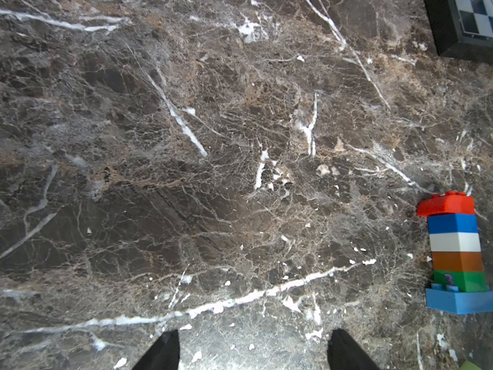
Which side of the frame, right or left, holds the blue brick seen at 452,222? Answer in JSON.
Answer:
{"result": "right"}
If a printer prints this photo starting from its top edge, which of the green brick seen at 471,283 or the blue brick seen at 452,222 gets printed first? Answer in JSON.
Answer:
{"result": "the blue brick"}
